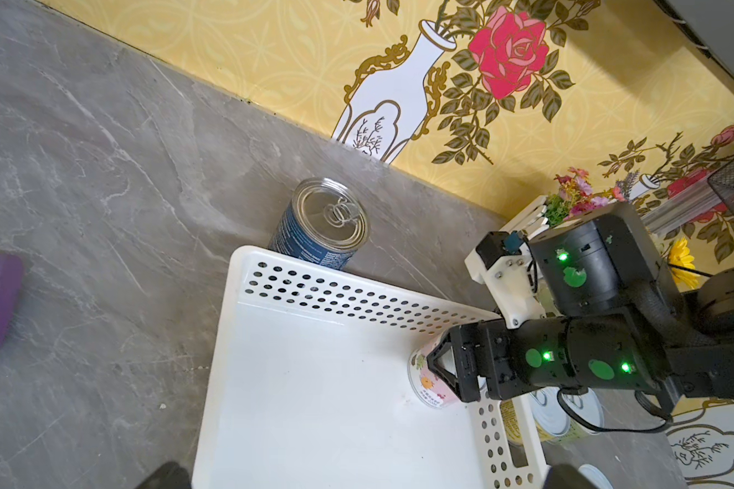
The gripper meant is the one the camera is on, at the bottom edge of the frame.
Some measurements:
For the blue-labelled can, what's the left/right correction for the gripper in cm? Number only. Count right as positive.
-3.6
how far forward along the gripper's pointing direction is the blue-labelled can relative to the finger tips
I need it in cm. Number only.
27.2
